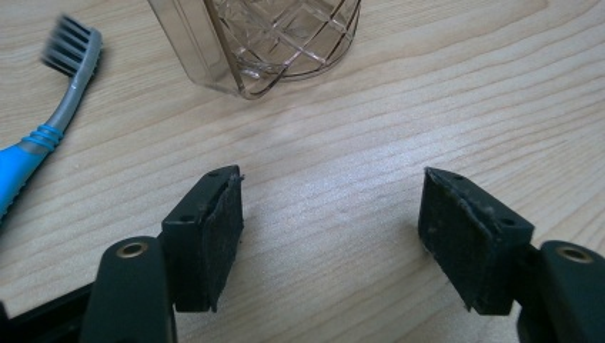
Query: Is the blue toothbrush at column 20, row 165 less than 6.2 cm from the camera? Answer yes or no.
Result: No.
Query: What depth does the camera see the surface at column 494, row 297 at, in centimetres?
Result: Roughly 6.6 cm.
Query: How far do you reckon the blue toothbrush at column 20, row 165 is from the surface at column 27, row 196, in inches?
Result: Roughly 0.5 in.
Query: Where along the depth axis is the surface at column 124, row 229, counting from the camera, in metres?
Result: Roughly 0.105 m.
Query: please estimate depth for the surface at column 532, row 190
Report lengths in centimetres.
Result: Roughly 11.5 cm.
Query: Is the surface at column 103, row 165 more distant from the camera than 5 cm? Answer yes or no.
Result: Yes.
